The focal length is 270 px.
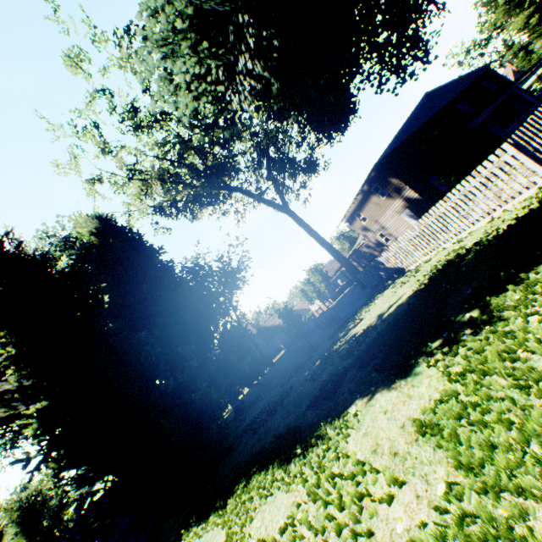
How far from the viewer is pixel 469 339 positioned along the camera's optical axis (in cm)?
347

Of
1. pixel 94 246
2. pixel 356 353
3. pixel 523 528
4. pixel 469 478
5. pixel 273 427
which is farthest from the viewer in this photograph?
pixel 94 246

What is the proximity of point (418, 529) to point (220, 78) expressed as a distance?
52.0 ft

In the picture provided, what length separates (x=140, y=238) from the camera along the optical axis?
28.1 meters

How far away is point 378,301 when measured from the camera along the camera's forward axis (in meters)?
11.6

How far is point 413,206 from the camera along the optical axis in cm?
2503

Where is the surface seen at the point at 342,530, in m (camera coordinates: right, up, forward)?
(0.69, -2.51, 2.62)

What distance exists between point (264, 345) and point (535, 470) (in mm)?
63902

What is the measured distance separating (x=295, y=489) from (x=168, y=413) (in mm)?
9187

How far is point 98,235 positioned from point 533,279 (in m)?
32.1

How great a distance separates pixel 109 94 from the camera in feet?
54.5

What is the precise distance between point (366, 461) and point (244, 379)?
24.7 metres

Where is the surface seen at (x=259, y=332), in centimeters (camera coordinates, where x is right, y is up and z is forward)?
(-288, -1545, 6819)

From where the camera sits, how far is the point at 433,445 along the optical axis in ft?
8.44

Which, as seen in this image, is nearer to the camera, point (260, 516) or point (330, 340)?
point (260, 516)

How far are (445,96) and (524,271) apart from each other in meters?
33.9

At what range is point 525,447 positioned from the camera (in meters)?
1.89

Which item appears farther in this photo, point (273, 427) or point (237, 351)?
point (237, 351)

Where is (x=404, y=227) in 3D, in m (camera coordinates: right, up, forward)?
(13.59, 4.44, 27.61)

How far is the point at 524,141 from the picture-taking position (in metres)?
6.39

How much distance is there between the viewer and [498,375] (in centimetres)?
262

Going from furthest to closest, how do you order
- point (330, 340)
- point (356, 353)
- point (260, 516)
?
point (330, 340)
point (356, 353)
point (260, 516)

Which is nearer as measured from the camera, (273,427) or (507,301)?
(507,301)
